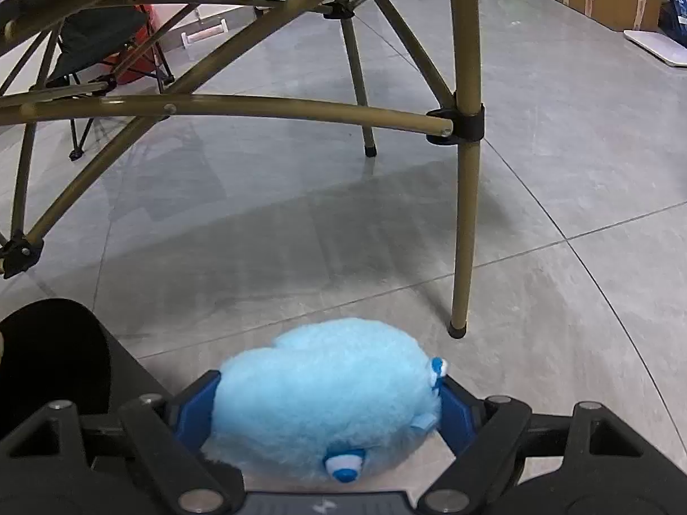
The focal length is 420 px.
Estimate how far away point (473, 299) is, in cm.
54.8
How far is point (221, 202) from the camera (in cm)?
77.8
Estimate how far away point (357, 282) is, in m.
0.601
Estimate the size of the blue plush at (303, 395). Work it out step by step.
True size ≈ 6.3 cm
Edges: (218, 384), (439, 414)
Apparent size = √((439 − 218)² + (414 − 384)²) = 223 px
